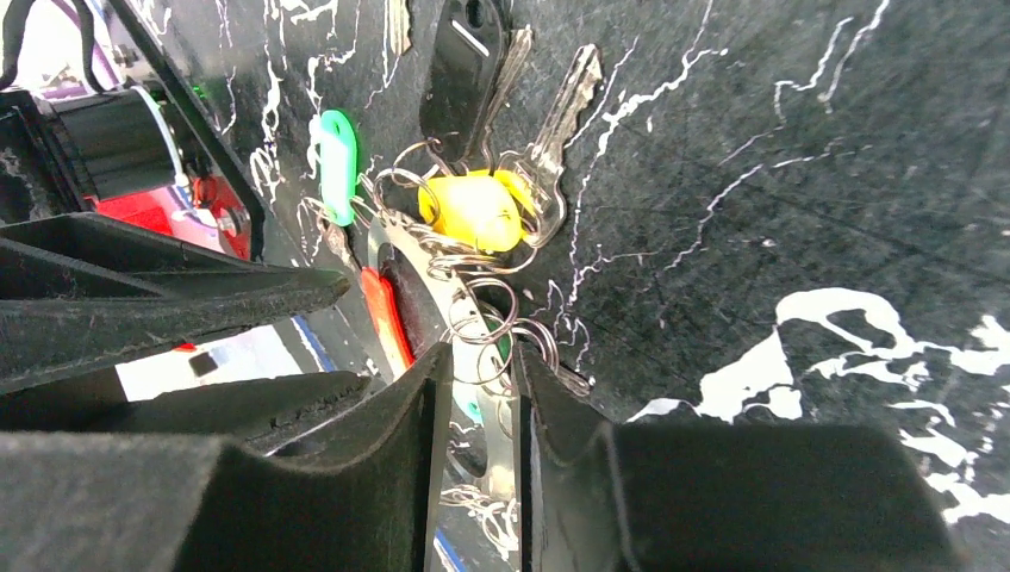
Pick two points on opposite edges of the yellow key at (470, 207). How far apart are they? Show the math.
True size ≈ 2.1 cm
Edge pixels: (470, 175), (470, 244)
Size in the image = 244 − 175 = 69 px
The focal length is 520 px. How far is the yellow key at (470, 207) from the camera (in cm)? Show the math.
Depth = focal length × true size / size in the image = 520 × 2.1 / 69 = 15.8 cm
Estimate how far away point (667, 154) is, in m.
0.105
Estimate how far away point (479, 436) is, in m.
0.215
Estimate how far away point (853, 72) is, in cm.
7.8
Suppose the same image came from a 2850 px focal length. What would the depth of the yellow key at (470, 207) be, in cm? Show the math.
Depth = focal length × true size / size in the image = 2850 × 2.1 / 69 = 86.7 cm
